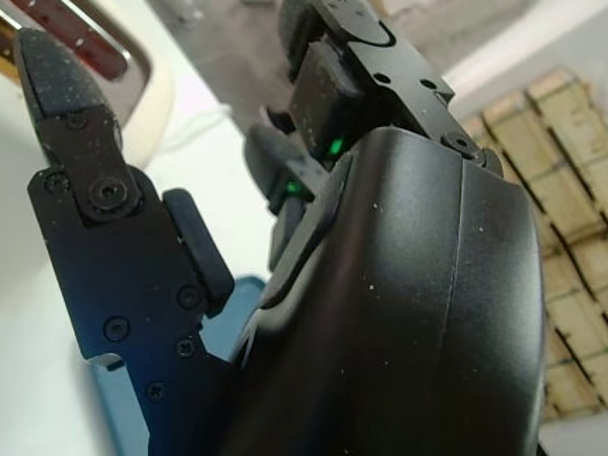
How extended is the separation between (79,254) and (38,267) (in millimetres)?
155

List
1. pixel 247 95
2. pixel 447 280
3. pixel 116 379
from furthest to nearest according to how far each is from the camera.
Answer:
1. pixel 247 95
2. pixel 116 379
3. pixel 447 280

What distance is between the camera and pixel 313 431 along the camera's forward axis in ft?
0.171

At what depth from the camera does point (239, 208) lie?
536 millimetres

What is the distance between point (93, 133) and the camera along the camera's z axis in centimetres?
7.8

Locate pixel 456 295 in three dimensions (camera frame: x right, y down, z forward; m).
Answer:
(0.021, 0.010, 0.064)

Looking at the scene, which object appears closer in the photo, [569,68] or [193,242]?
[193,242]

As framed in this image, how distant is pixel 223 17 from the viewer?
9.832 ft

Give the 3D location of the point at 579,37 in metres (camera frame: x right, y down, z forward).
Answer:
(1.791, -1.252, 3.047)

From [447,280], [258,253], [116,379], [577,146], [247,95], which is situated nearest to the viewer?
[447,280]

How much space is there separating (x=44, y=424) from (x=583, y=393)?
3995 millimetres

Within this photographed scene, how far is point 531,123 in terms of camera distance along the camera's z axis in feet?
10.588

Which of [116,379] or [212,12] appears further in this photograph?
[212,12]

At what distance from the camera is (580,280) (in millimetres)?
3271

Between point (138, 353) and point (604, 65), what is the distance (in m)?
3.710

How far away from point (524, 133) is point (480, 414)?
3616 mm

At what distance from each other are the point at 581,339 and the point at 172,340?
390.1 cm

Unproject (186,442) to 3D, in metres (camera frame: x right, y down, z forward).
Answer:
(-0.018, 0.032, 0.062)

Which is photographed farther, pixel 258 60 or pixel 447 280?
pixel 258 60

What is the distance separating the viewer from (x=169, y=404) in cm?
6.4

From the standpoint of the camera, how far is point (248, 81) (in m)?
2.839

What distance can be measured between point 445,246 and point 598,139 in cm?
360.9

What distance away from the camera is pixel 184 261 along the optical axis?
0.238 feet
